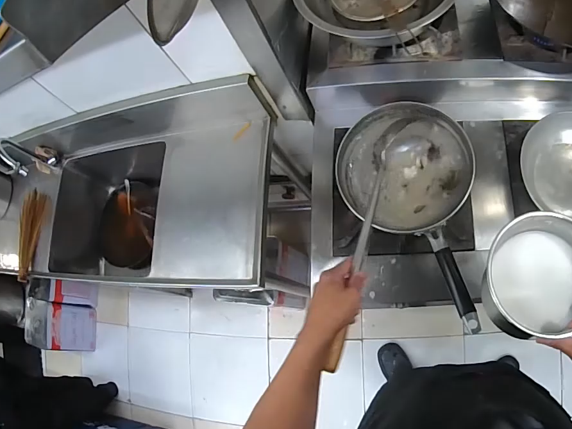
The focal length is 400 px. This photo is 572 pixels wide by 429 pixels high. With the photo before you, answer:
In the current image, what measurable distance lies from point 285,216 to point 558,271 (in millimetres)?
1219

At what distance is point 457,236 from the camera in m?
0.74

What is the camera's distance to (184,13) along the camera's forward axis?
16.88 inches

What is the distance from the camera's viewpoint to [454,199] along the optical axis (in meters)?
0.73

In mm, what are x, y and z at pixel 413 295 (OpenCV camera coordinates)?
(272, 180, 817)

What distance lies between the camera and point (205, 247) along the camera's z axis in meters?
0.86

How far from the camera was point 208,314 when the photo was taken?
65.22 inches

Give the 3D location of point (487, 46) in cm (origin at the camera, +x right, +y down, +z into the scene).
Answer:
(43.2, -38.6, 74.5)

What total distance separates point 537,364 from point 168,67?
1545 millimetres

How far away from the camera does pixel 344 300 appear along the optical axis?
21.93 inches

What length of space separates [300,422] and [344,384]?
1.04m

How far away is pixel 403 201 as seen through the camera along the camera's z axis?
787 mm

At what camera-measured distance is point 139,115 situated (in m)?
0.92

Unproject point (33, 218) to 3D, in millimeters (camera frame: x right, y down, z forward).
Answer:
(-809, 14, 1057)

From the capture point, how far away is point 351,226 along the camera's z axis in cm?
80.2

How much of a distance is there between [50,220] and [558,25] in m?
1.76

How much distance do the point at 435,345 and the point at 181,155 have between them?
1116 millimetres
